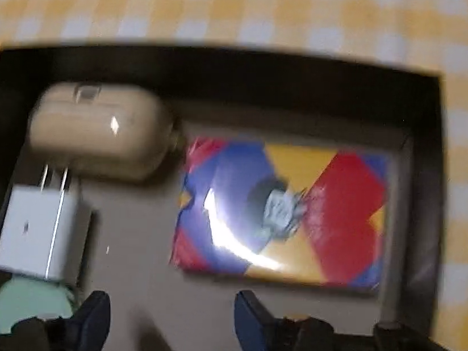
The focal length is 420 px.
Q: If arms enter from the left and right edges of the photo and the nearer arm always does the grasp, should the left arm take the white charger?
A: yes
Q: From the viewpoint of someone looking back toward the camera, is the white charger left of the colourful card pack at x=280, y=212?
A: no
